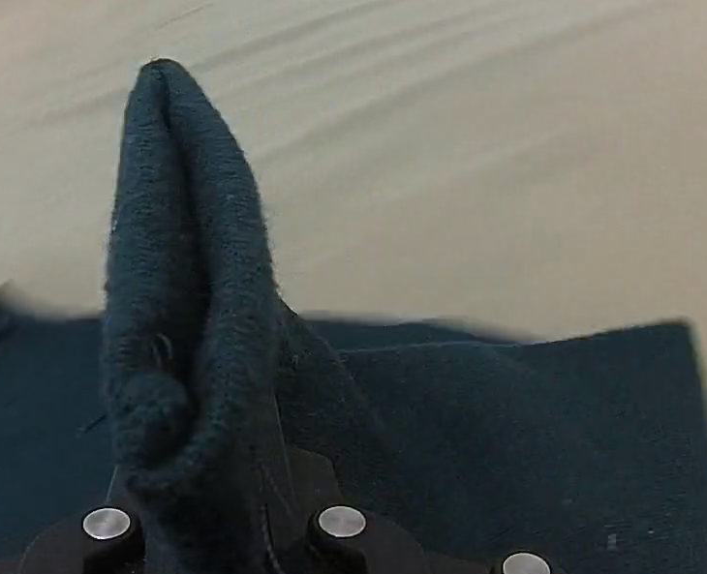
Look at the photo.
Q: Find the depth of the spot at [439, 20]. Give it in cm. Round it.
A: Approx. 59 centimetres
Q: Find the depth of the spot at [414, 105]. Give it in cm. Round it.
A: Approx. 50 centimetres
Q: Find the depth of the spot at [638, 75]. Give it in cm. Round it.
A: Approx. 46 centimetres
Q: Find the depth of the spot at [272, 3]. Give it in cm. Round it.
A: Approx. 72 centimetres
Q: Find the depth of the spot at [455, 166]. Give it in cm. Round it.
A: Approx. 44 centimetres
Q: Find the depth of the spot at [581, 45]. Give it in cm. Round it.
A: Approx. 51 centimetres
